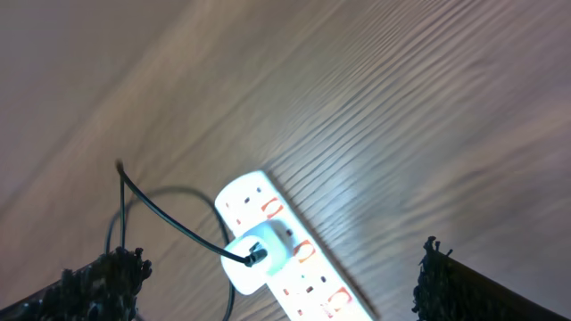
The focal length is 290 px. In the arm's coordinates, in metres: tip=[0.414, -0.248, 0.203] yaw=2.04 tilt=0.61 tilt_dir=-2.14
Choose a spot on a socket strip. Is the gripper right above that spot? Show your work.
Socket strip: pixel (316, 295)
Where the gripper would land: (353, 211)
Gap right in the picture ≈ -0.033 m
Gap up in the picture ≈ -0.079 m
Picture right, in the arm's axes = (cos(yaw), sin(yaw)) = (cos(2.04), sin(2.04)) = (-0.452, 0.892)
Picture up, in the arm's axes = (-sin(yaw), cos(yaw)) = (-0.892, -0.452)
Move = gap right × picture right + gap up × picture up = -0.033 × (-0.452, 0.892) + (-0.079) × (-0.892, -0.452) = (0.085, 0.006) m
New position = tip + move = (0.414, -0.248) + (0.085, 0.006) = (0.499, -0.242) m
Distance to move = √(0.085² + 0.006²) = 0.085 m
Lined up (within 0.02 m)? 0.085 ≥ 0.02, so no
